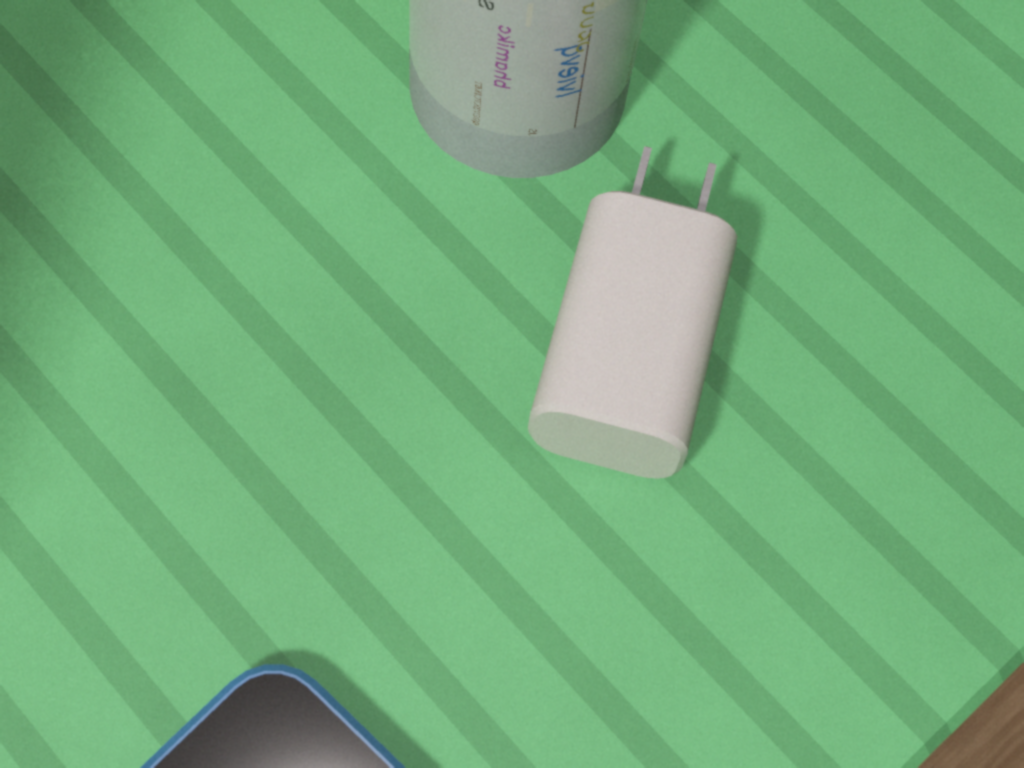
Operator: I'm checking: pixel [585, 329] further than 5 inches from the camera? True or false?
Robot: true
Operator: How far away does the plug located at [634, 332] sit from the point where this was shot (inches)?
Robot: 11.8
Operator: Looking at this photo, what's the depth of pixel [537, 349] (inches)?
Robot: 12.6
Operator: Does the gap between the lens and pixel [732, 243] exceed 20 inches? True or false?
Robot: false
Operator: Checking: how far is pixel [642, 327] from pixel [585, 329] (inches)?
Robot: 0.4
